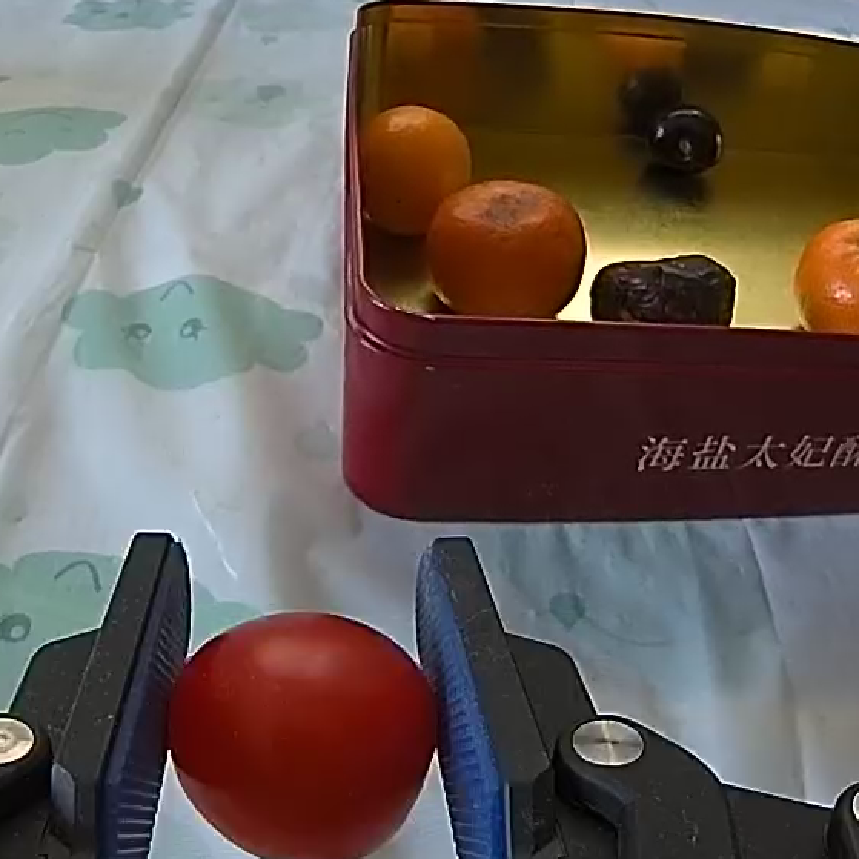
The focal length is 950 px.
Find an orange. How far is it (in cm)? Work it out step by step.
Position in the image: (503, 242)
Edge pixels: (426, 245), (585, 251)
Size in the image = sqrt((585 - 426)^2 + (251 - 245)^2) = 159 px
Actual size: about 4.0 cm
Depth = focal length * actual size / size in the image = 950 * 4.0 / 159 = 23.9 cm
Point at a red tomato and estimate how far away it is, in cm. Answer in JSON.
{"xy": [297, 727], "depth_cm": 9.3}
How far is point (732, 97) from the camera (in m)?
0.32
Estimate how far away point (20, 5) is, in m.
0.45
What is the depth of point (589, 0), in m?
0.45
